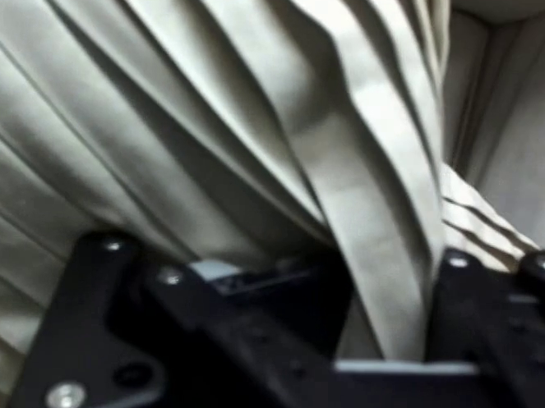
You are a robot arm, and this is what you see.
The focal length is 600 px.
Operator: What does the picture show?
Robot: A close-up of pale, pleated or folded material pressed up against the black parts of a gripper.
Operator: The spot at pixel (277, 231) or the spot at pixel (209, 25), which one's closer?
Robot: Going with the spot at pixel (209, 25).
Operator: the depth at the point at pixel (43, 89) in cm? Roughly is fine.
Robot: The camera is 10 centimeters from the point at pixel (43, 89).
Operator: How far from the camera would you say the spot at pixel (462, 347) is in cm? Roughly is fine.
Robot: Looks like 10 centimeters.
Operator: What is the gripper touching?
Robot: It appears to be touching a pale, pleated material.
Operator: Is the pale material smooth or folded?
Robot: It is folded into many long pleats.
